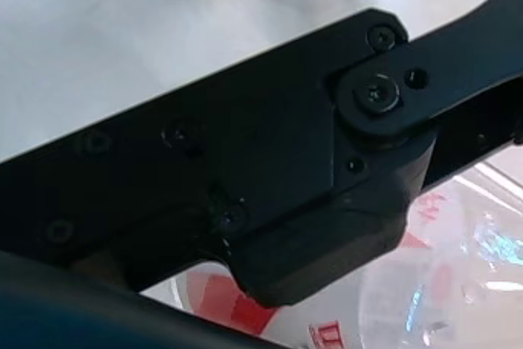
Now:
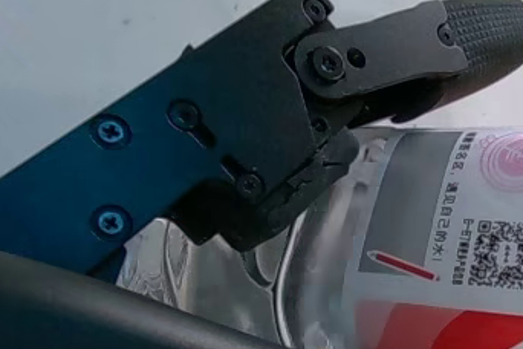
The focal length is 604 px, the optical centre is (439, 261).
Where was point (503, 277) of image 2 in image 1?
out of view
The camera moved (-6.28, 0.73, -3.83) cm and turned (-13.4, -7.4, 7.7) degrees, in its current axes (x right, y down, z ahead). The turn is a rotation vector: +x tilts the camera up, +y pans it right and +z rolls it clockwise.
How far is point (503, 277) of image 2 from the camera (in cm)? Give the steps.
In image 1: out of view, so can't triangulate
Depth by eye ≈ 8.6 cm
